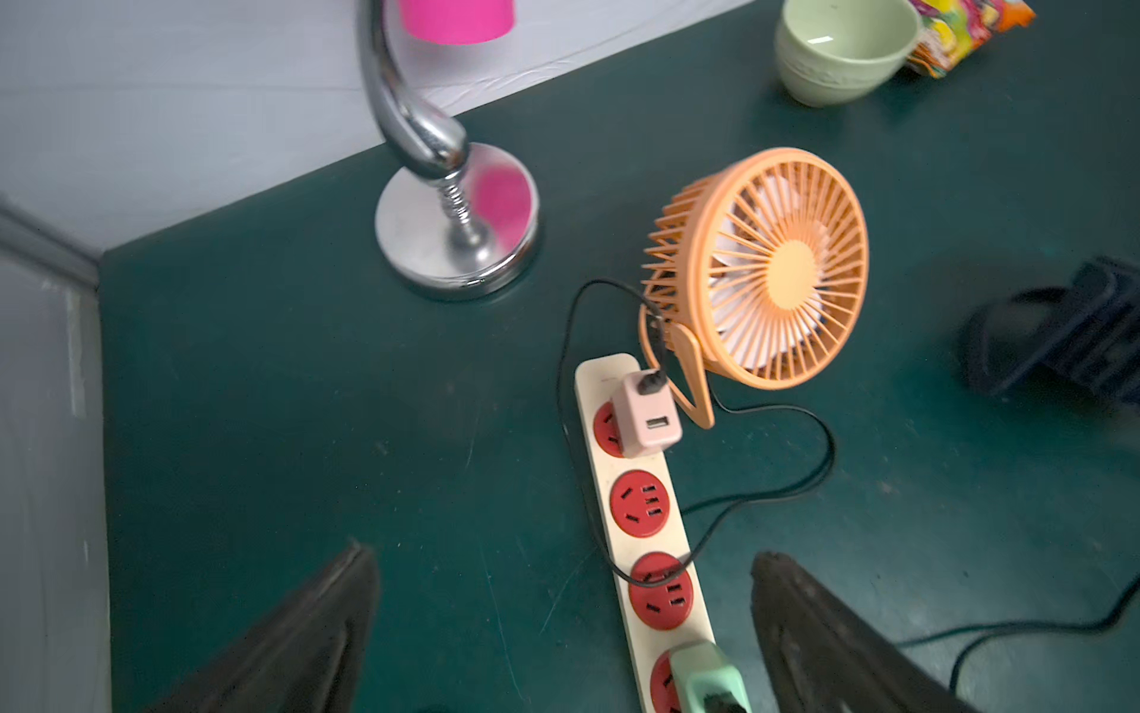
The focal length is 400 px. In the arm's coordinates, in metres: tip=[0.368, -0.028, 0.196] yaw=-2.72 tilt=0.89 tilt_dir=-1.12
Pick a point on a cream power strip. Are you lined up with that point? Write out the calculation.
Cream power strip: pixel (662, 612)
Where the gripper would land if lowered vertically: (575, 549)
Offset right in the image ≈ 0.049 m
Offset up in the image ≈ -0.028 m
Image right, in the arm's axes = (cos(yaw), sin(yaw)) = (cos(-2.72), sin(-2.72)) = (-0.912, -0.409)
Image up, in the arm's axes = (-sin(yaw), cos(yaw)) = (0.409, -0.912)
Move = offset right × image right + offset up × image up = 0.049 × (-0.912, -0.409) + (-0.028) × (0.409, -0.912) = (-0.056, 0.005) m
New position = tip + move = (0.368, -0.028) + (-0.056, 0.005) = (0.312, -0.023) m
Length of the move = √((-0.056)² + 0.005²) = 0.056 m
Lined up (within 0.02 m)? 0.056 ≥ 0.02, so no
